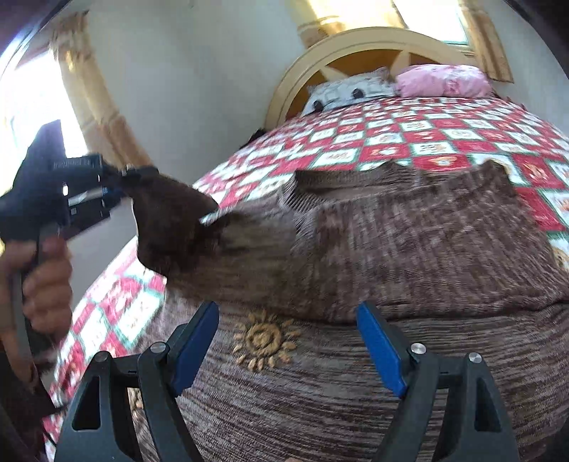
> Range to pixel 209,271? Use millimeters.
Estimated at 237 millimeters.
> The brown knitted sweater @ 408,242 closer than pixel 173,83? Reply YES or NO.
YES
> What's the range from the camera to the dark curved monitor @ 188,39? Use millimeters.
I can't answer that: there isn't a dark curved monitor in the photo.
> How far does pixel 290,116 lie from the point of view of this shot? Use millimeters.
About 1487 millimeters.
